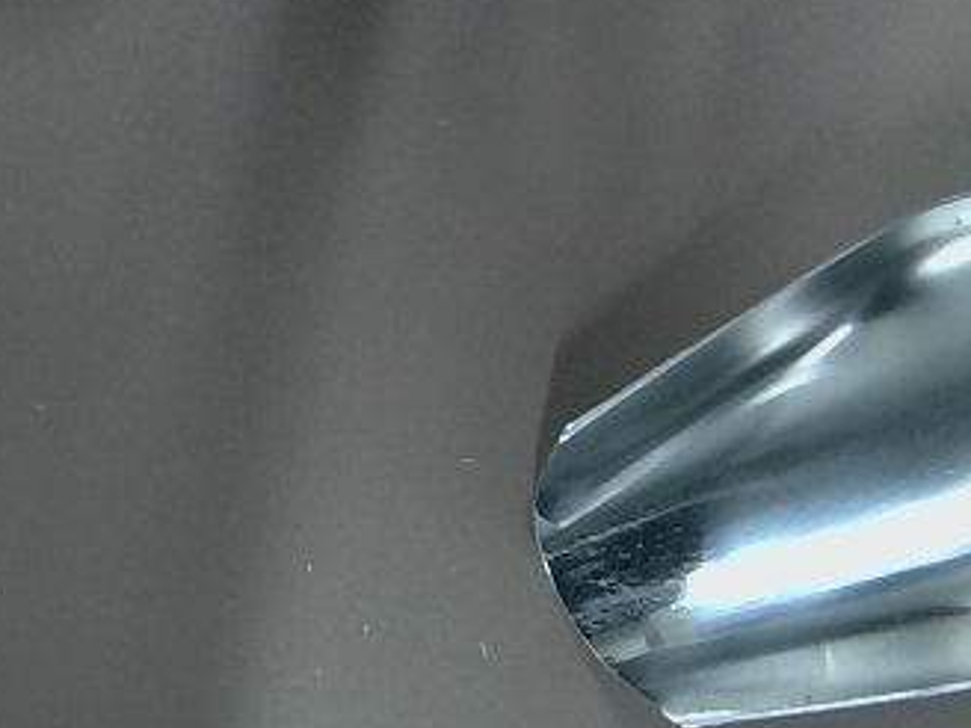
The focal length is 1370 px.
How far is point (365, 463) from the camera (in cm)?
31.3
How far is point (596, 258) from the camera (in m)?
0.31
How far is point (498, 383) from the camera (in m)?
0.31
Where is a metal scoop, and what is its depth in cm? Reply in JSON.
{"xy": [960, 463], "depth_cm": 28.6}
